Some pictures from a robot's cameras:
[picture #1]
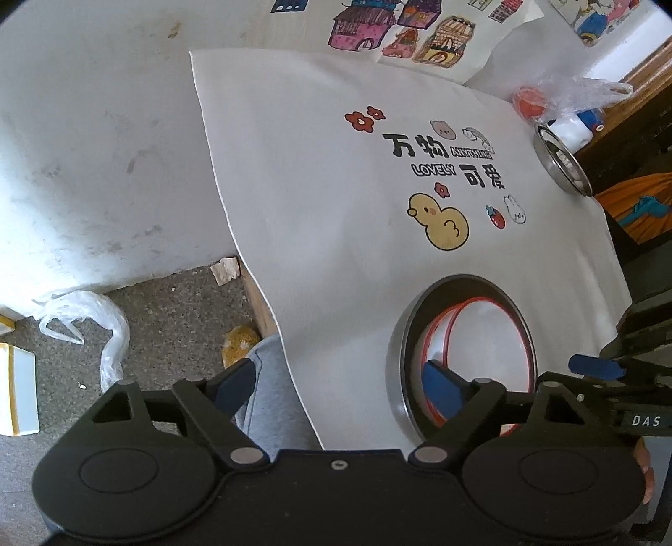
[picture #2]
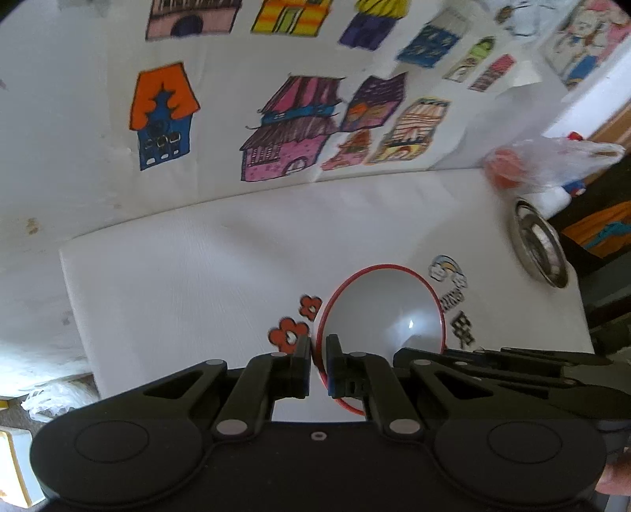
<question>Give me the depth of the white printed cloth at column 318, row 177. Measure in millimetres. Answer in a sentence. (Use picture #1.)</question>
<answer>It's about 240 millimeters away.</answer>
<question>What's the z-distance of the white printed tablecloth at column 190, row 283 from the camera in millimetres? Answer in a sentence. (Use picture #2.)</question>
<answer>It's 206 millimeters away.</answer>
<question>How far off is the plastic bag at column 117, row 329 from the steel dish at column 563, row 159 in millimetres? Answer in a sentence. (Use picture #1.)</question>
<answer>The distance is about 1063 millimeters.</answer>
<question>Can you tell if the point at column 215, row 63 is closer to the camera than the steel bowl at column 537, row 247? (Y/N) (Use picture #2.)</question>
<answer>Y</answer>
